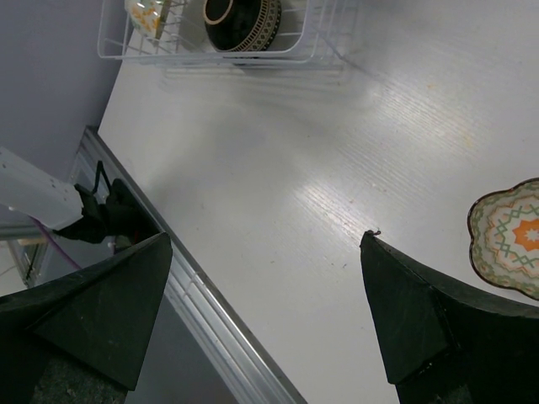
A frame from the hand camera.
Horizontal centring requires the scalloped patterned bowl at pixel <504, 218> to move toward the left.
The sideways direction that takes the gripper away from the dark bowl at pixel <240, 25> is right.
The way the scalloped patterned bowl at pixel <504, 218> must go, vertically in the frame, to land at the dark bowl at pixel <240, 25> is up.
